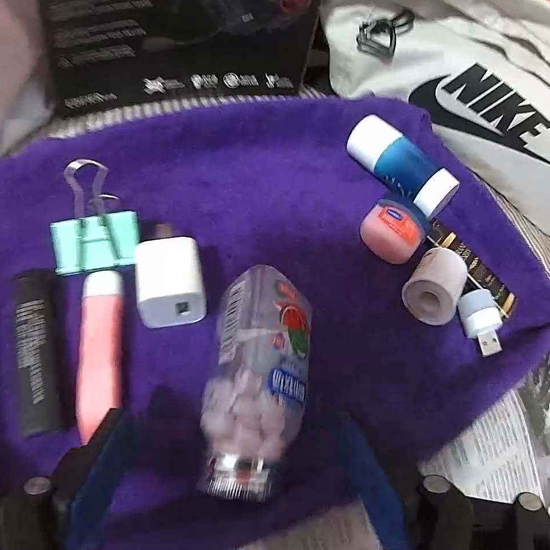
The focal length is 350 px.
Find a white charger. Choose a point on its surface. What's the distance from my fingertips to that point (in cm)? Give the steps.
Where the fingertips would meet: at (236, 414), depth ≈ 13.1 cm
White charger: at (168, 281), depth ≈ 13.7 cm
Forward = object depth - fingertip depth = 13.7 - 13.1 = 0.6 cm
Right of the fingertips ≈ -2.7 cm
Down from the fingertips ≈ -5.1 cm
Total distance = √(forward² + right² + down²) = √(0.6² + (-2.7)² + (-5.1)²) = 5.8 cm
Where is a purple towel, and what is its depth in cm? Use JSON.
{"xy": [272, 199], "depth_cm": 19.6}
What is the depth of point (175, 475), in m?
0.130
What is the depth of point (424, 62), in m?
0.195
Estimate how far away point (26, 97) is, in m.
0.191
